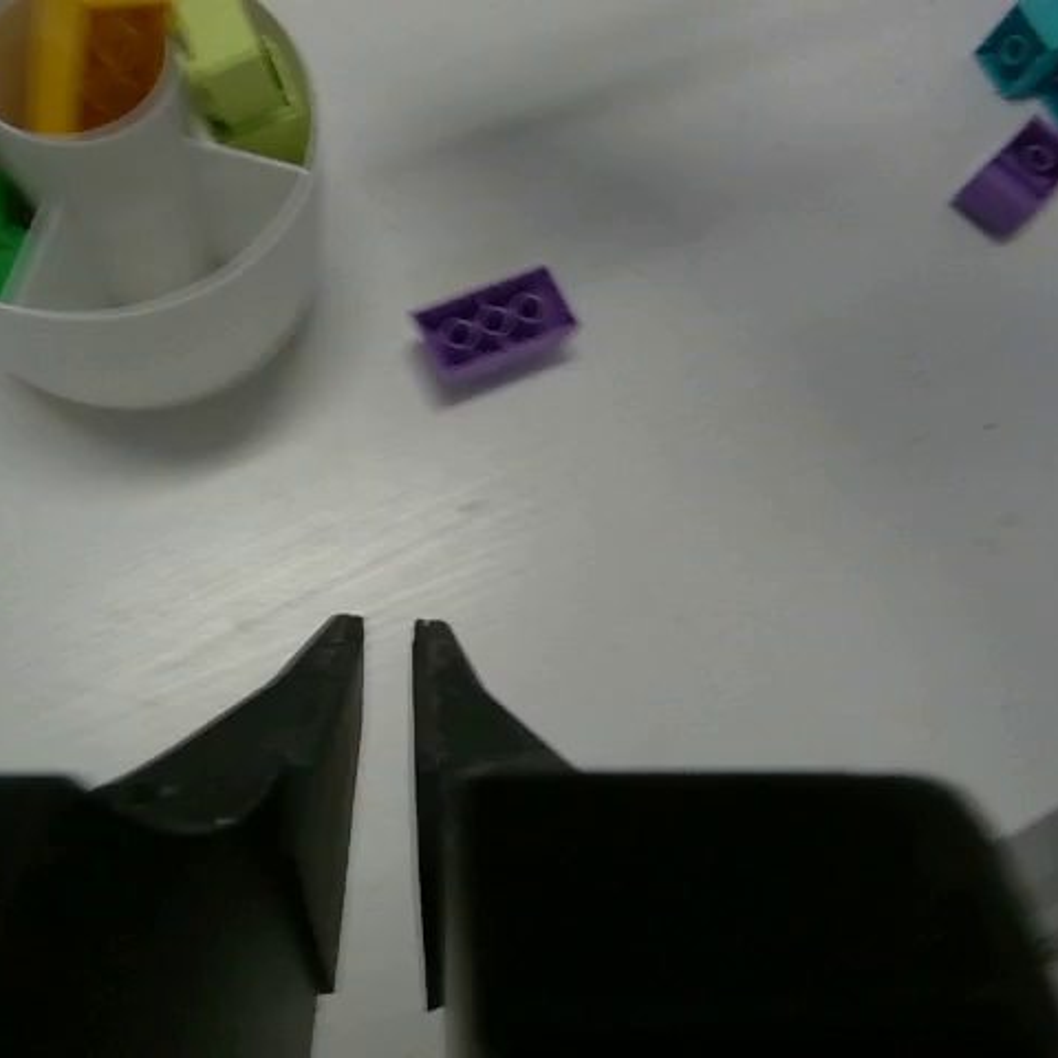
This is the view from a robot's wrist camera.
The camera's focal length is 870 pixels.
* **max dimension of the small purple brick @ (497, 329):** 6.2 cm
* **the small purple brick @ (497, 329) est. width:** 3.6 cm
